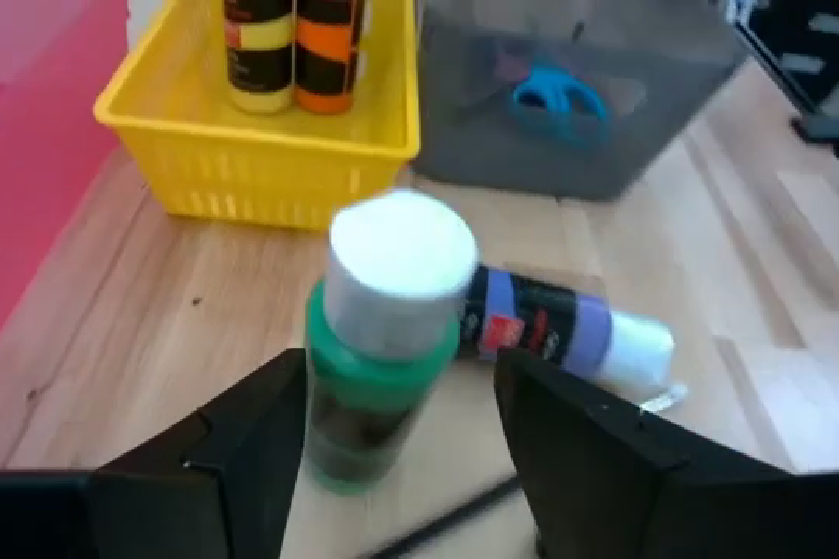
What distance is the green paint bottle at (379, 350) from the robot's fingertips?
17 millimeters
